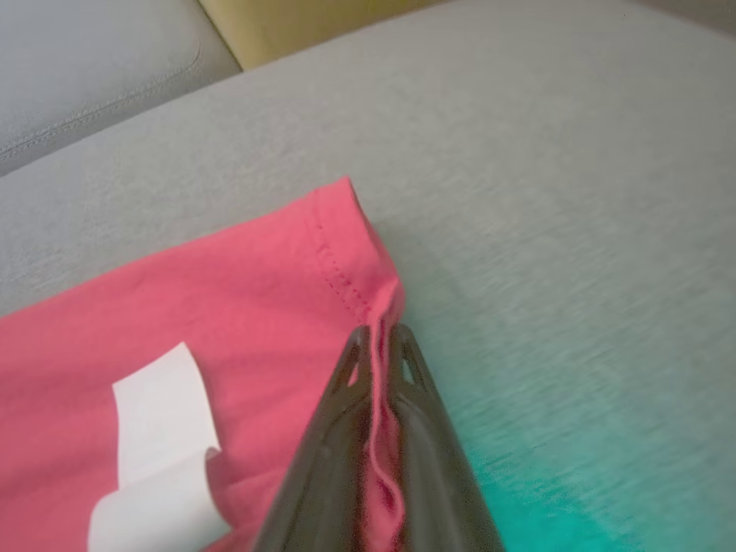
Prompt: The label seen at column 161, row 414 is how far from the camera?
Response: 0.107 m

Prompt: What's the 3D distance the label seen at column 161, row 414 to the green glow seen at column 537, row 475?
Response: 0.104 m

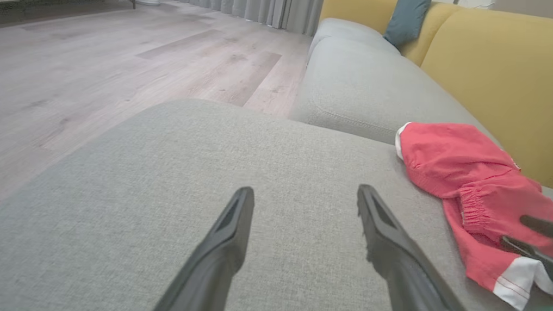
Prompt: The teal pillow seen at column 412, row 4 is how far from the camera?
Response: 1.612 m

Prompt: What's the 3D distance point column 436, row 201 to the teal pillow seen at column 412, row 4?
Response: 1.776 m

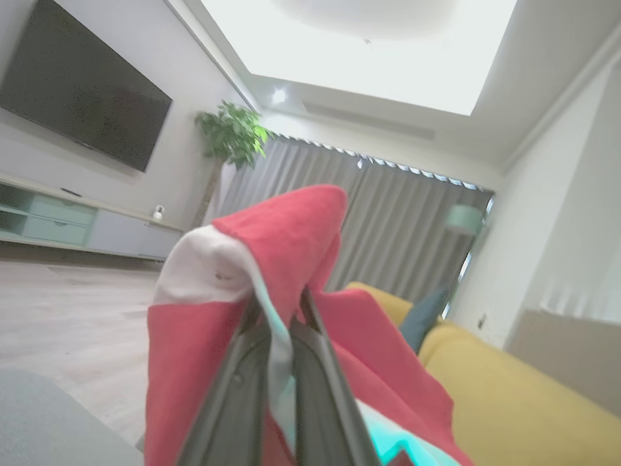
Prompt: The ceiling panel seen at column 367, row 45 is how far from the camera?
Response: 2.484 m

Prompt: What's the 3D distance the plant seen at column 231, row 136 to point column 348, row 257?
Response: 1.902 m

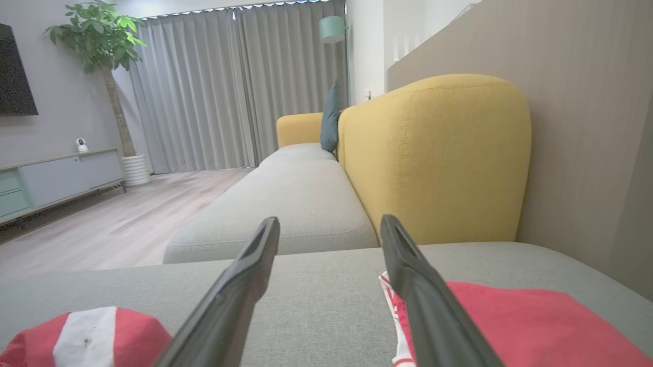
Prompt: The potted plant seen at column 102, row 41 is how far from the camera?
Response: 2.554 m

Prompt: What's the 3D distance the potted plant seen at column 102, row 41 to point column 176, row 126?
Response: 1.221 m

